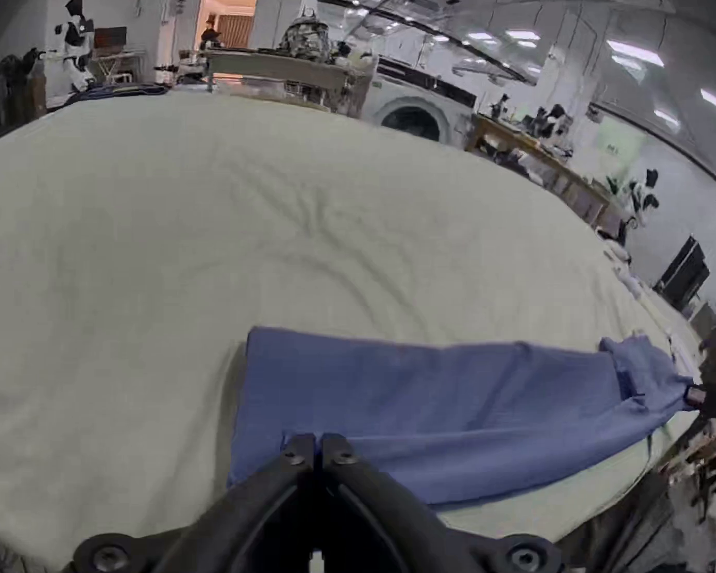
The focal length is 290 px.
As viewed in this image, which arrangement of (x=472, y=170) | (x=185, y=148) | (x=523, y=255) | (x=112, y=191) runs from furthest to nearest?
(x=472, y=170)
(x=523, y=255)
(x=185, y=148)
(x=112, y=191)

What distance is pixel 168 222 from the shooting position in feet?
0.765

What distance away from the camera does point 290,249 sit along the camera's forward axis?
10.25 inches

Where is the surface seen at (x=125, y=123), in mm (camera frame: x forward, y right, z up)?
(404, -441, 339)

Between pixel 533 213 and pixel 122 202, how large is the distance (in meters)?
0.891

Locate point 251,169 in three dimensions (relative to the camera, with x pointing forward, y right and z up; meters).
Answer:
(0.363, -0.139, 0.161)

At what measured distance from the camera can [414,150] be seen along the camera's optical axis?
2.562ft

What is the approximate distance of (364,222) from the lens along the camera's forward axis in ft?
1.122

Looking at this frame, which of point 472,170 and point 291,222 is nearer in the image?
point 291,222

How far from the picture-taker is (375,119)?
4.721ft

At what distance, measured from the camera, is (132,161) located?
299mm

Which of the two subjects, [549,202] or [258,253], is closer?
[258,253]

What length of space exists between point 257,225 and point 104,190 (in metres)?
0.194

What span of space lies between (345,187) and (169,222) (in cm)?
24.4

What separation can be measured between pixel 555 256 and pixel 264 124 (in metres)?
0.672

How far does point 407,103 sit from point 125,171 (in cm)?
149.1

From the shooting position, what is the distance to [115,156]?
11.74 inches

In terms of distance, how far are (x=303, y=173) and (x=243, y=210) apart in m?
0.149

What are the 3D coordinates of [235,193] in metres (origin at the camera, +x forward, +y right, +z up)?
(0.303, -0.134, 0.108)

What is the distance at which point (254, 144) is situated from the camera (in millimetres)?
442

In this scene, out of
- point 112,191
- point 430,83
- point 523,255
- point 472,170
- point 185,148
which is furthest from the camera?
point 430,83

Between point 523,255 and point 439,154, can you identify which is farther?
point 439,154

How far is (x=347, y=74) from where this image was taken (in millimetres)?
1317
